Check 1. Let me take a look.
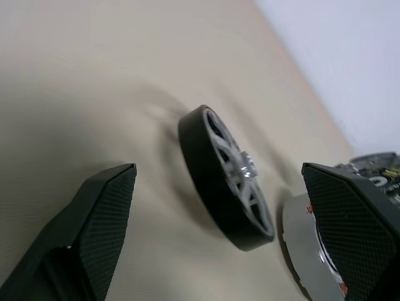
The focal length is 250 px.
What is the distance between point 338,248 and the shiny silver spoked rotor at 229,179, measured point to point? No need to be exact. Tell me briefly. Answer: 0.05 m
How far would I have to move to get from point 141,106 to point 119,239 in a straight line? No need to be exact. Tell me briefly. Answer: It comes to 0.08 m.
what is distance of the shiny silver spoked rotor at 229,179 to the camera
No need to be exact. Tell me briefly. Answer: 0.11 m from the camera.
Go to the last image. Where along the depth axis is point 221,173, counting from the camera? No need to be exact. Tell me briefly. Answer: About 0.11 m from the camera.
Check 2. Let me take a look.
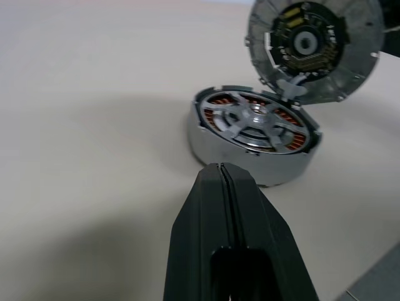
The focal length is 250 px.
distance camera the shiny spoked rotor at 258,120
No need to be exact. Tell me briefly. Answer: 0.16 m or so.
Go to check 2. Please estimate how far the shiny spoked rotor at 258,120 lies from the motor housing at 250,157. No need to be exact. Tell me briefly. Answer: approx 0.03 m
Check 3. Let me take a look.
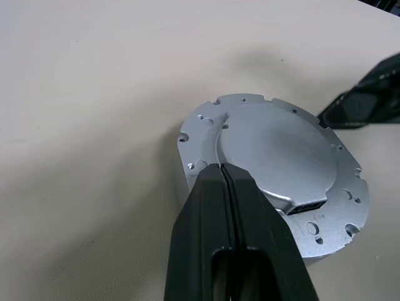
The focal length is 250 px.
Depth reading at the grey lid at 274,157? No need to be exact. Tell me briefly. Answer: Estimated at 0.11 m.
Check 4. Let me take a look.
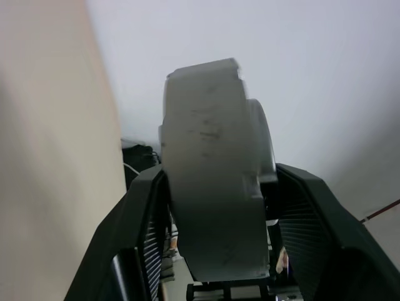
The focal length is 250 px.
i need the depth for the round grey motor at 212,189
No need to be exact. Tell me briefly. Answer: The round grey motor at 212,189 sits about 0.08 m away.
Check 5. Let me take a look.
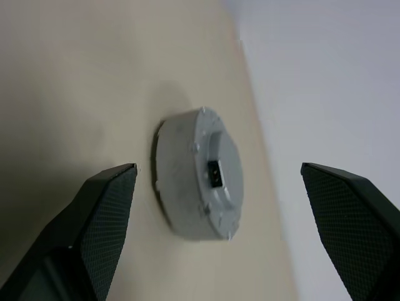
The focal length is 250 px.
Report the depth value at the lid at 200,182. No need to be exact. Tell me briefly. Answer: The lid at 200,182 sits about 0.14 m away.
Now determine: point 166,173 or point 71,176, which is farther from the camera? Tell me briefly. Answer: I think point 166,173.
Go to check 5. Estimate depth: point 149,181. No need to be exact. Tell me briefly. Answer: It's 0.15 m away.
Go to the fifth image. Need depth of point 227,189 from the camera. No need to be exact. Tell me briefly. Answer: Point 227,189 sits about 0.15 m away.
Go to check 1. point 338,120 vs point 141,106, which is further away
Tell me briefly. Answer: I'd go with point 338,120.
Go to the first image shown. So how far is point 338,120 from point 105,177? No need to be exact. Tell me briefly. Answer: It's about 0.81 m.
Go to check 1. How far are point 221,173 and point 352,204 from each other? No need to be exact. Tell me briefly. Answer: It's about 0.05 m.
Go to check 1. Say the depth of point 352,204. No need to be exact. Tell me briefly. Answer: 0.07 m or so.
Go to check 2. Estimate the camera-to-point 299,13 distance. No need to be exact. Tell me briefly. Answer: Looks like 0.14 m.
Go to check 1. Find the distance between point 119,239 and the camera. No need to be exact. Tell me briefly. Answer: About 0.08 m from the camera.
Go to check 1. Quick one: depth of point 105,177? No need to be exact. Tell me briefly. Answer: It's roughly 0.08 m from the lens.
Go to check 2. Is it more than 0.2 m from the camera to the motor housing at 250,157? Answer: no
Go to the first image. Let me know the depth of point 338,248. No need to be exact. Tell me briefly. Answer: I'd estimate 0.08 m.
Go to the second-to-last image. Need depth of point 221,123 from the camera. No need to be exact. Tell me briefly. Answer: Depth: 0.09 m.
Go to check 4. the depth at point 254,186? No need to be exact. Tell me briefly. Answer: Maybe 0.08 m.
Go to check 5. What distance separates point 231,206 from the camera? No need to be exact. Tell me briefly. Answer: Around 0.16 m.
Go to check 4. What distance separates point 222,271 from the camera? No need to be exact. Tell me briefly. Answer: It's about 0.09 m away.
